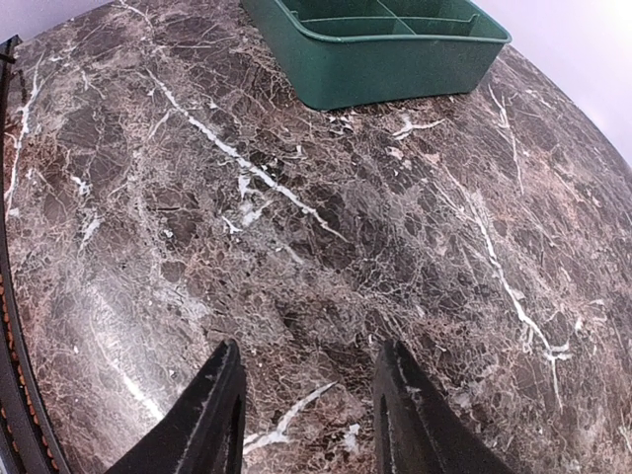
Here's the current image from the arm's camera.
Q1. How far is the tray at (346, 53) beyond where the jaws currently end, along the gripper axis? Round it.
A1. 21 centimeters.

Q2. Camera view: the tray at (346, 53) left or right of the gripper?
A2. Right.

